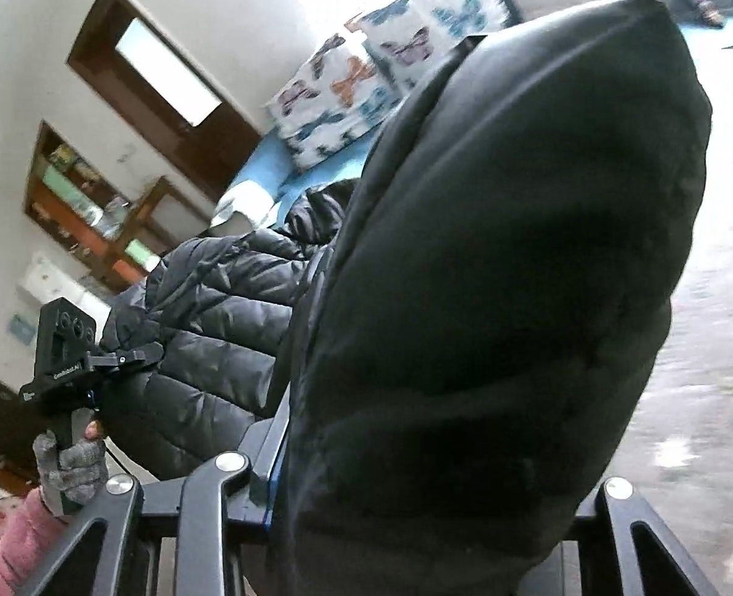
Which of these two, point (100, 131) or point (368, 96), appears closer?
point (368, 96)

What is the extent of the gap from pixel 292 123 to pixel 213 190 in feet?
4.08

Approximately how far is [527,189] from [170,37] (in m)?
2.46

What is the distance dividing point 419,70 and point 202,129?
1.79 meters

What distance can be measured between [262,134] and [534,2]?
170.0 centimetres

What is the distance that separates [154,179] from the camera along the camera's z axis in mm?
2572

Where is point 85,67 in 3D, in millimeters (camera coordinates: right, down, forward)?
(-2019, -1632, 1761)

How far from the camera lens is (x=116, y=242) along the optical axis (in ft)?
7.84

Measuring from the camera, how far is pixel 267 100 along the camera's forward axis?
6.282 feet

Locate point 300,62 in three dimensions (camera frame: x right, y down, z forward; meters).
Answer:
(-0.350, -1.234, 1.693)

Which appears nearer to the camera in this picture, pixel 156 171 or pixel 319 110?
pixel 319 110

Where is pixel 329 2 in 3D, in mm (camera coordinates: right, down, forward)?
(-208, -1618, 1605)

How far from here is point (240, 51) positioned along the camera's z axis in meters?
1.68

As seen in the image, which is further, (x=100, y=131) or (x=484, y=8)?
(x=100, y=131)

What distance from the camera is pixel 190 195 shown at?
2.67 m

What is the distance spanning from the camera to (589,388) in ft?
0.17

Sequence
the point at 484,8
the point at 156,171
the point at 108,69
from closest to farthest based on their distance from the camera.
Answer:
the point at 484,8 < the point at 108,69 < the point at 156,171

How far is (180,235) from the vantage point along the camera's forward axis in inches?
119.76

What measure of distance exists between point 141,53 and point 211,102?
691 millimetres

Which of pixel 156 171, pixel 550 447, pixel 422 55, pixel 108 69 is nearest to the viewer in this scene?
pixel 550 447

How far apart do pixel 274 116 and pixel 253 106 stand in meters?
0.37

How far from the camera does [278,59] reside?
66.83 inches

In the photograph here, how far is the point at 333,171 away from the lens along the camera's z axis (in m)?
1.55
